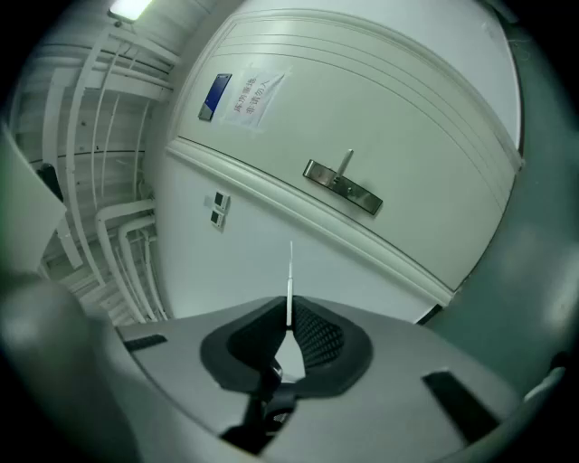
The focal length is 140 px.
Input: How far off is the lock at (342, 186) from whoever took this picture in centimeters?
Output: 51.1 centimeters.
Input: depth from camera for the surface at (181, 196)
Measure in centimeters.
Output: 76.9 centimeters.
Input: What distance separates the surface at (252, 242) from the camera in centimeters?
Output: 71.6 centimeters.
